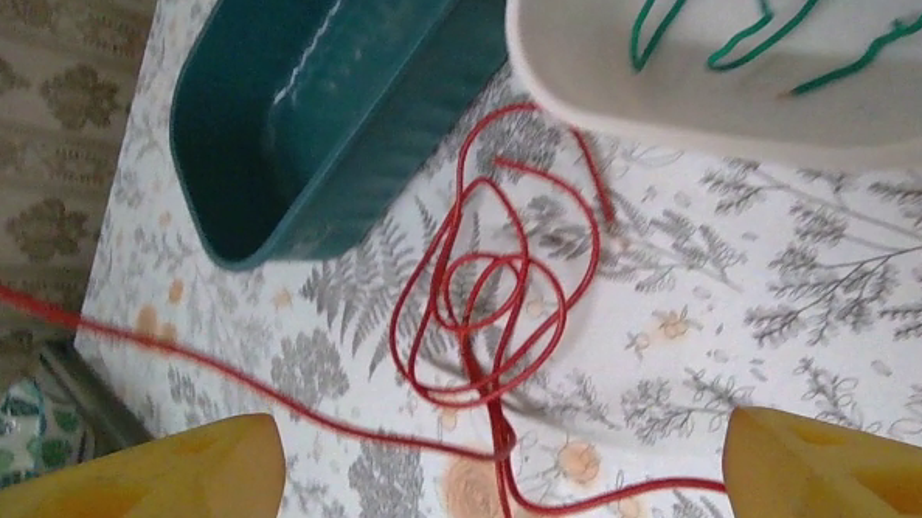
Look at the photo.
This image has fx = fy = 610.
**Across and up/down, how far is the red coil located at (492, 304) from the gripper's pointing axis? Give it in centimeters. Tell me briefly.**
It's 0.2 cm to the left and 8.9 cm down.

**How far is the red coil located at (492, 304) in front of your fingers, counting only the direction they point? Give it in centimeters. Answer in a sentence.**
For the fingertips to be even with the red coil located at (492, 304), the arm must advance 17.1 cm.

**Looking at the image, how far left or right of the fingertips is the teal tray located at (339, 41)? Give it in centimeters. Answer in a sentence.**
The left-right offset of the teal tray located at (339, 41) with respect to the end effector is 9.8 cm to the left.

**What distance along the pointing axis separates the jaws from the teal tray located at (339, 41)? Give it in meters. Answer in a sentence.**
To be level with the teal tray located at (339, 41), the gripper must still advance 0.324 m.

